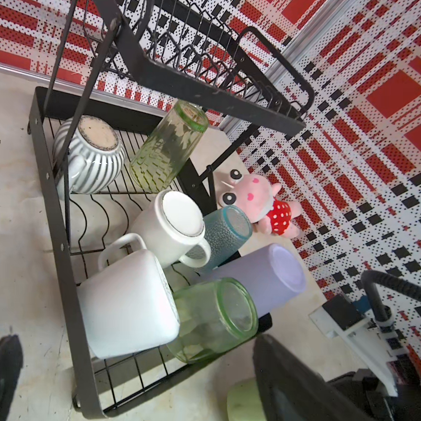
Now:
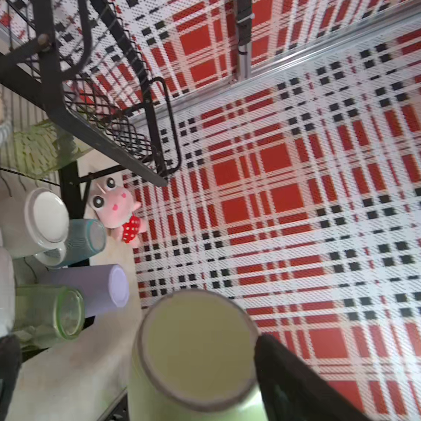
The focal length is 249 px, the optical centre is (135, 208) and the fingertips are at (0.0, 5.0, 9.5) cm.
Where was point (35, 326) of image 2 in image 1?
[203, 326]
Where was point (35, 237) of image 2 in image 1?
[173, 235]
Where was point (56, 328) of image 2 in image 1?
[227, 325]
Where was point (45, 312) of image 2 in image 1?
[209, 310]
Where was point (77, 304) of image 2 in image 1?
[242, 298]
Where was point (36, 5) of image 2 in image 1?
[98, 3]
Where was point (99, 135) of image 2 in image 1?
[193, 80]
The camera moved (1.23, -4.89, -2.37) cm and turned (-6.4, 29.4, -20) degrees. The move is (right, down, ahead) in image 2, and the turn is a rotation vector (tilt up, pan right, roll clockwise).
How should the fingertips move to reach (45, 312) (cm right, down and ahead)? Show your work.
Same point in image 1: (209, 310)
Lens distortion: small
With the camera's turn undone = (209, 310) rotated by (6.4, -29.4, 20) degrees = (46, 276)
Shift in y = 276 - 312 = -36 px
Pixels from centre = 276 - 208 = 68 px
Depth = (focal length · move down - pixels from centre · move ahead) / shift = (249 · (-4.89) - 68 · (-2.37)) / (-36) = (-1217.61 - (-161.16)) / (-36) = -1056.45 / (-36) = 29.3 cm
Right of the camera ≈ -10.6 cm
Down from the camera ≈ 11.6 cm
Offset = (right, down, depth) - fingertips = (-10.6, 11.6, 29.3) - (0.0, 5.0, 9.5) = (-10.6, 6.6, 19.8) cm
Would the fingertips close on that exact spot? no
